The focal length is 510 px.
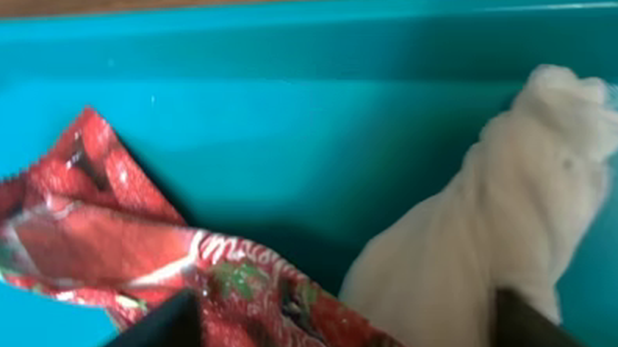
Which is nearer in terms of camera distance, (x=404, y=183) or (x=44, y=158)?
(x=404, y=183)

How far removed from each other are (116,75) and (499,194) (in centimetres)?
10.9

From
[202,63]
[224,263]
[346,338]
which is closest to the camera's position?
[346,338]

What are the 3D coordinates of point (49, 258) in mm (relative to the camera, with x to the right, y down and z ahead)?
(-62, 20, 127)

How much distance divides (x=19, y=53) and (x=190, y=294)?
0.095 m

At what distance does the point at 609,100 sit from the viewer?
10.3cm

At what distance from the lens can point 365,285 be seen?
3.74 inches

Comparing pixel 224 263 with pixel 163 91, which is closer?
pixel 224 263

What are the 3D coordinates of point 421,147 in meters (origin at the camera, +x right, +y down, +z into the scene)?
(0.027, -0.006, 0.118)

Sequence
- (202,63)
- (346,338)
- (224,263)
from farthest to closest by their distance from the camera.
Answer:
(202,63)
(224,263)
(346,338)

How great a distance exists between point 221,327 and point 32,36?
90 mm

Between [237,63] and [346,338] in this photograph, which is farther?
[237,63]

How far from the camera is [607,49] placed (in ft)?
0.311

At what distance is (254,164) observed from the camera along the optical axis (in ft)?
0.441

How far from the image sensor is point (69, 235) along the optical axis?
0.423 feet

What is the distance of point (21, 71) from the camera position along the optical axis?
0.152m

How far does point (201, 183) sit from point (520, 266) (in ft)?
0.280

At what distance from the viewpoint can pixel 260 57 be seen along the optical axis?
0.122 metres

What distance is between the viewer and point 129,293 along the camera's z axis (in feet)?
0.388

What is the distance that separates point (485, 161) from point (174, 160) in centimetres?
8.5

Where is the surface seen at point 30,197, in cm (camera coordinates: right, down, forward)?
(-7.3, 0.6, 13.9)

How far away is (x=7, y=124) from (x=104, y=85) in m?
0.038

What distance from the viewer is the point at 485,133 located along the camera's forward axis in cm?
10.1
